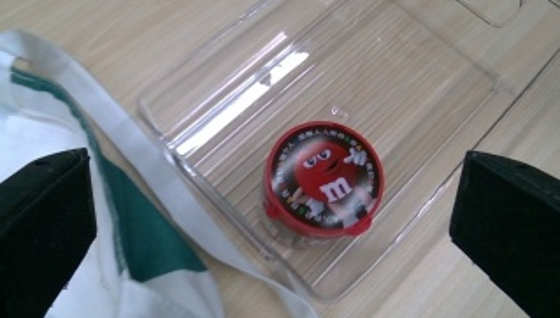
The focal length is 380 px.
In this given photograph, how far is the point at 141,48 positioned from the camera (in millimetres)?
314

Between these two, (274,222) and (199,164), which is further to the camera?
(199,164)

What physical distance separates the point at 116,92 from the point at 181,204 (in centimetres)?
11.1

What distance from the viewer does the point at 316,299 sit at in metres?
0.263

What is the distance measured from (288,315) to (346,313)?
0.130ft

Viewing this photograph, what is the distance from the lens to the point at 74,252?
81mm

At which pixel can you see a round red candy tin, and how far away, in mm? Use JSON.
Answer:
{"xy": [322, 178], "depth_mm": 205}

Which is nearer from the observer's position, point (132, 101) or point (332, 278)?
point (332, 278)

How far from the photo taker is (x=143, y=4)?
32.9 cm

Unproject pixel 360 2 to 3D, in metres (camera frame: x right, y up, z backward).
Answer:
(0.072, 0.142, -0.355)

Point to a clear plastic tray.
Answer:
(434,67)

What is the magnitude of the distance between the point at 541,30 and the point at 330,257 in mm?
290

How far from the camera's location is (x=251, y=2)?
0.342 metres

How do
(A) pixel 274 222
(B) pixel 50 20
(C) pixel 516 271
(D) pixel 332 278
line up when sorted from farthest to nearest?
(B) pixel 50 20 > (D) pixel 332 278 > (A) pixel 274 222 > (C) pixel 516 271

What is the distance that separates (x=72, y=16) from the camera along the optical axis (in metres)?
0.317

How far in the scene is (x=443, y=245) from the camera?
287mm

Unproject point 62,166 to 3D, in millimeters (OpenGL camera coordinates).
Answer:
(-47, -2, -78)

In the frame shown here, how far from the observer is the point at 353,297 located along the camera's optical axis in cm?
26.6

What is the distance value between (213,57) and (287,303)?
202 millimetres
